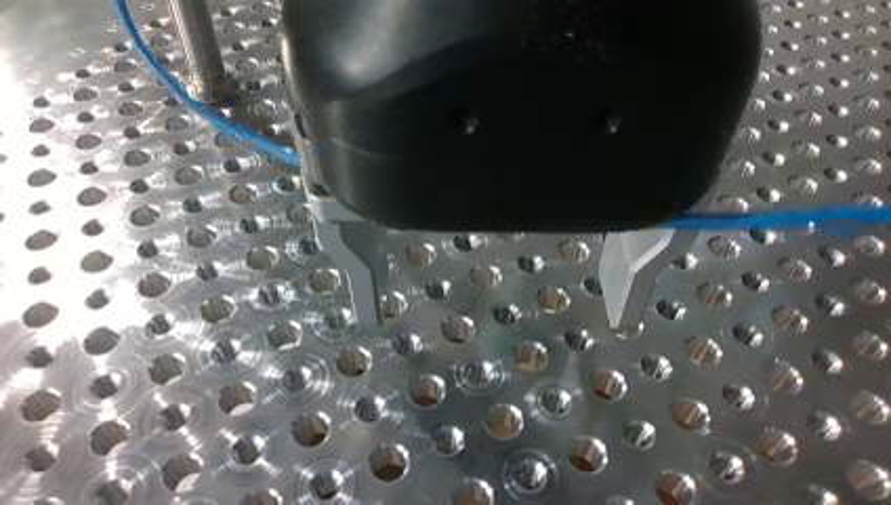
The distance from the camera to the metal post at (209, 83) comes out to 222 millimetres.
